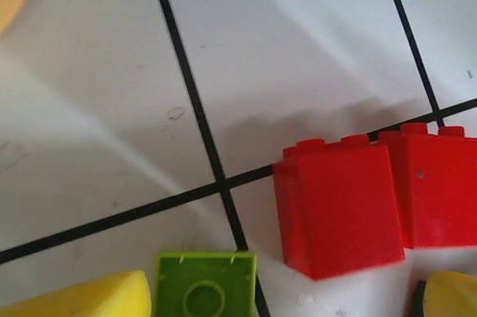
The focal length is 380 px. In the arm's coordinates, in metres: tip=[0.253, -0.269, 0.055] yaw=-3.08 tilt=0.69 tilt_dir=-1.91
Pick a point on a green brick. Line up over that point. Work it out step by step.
Green brick: at (206, 288)
Going straight down, the gripper lands at: (255, 270)
Error right in the picture ≈ -0.015 m
Error up in the picture ≈ -0.005 m
Picture right, in the arm's axes = (cos(yaw), sin(yaw)) = (cos(-3.08), sin(-3.08)) = (-0.998, -0.062)
Picture up, in the arm's axes = (-sin(yaw), cos(yaw)) = (0.062, -0.998)
Move = error right × picture right + error up × picture up = -0.015 × (-0.998, -0.062) + (-0.005) × (0.062, -0.998) = (0.015, 0.006) m
New position = tip + move = (0.253, -0.269) + (0.015, 0.006) = (0.268, -0.263) m
Distance to move = √(0.015² + 0.006²) = 0.016 m
Lined up already (within 0.02 m)? 0.016 < 0.02, so yes
